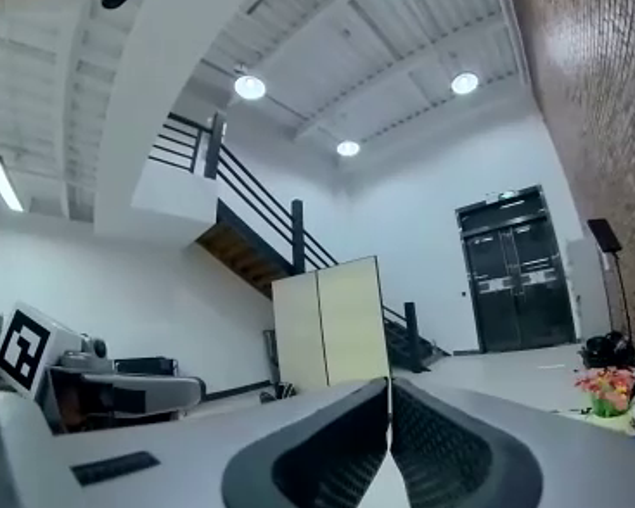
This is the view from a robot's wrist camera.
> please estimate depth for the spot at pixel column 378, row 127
It's about 643.7 cm away.
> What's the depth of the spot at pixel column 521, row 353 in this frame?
Close to 365.2 cm.
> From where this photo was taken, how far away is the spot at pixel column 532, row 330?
377.8 cm from the camera.
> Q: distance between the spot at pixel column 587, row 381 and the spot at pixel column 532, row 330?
Around 494.1 cm.
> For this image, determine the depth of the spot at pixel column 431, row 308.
Roughly 536.0 cm.
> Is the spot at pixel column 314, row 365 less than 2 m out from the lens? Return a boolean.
False
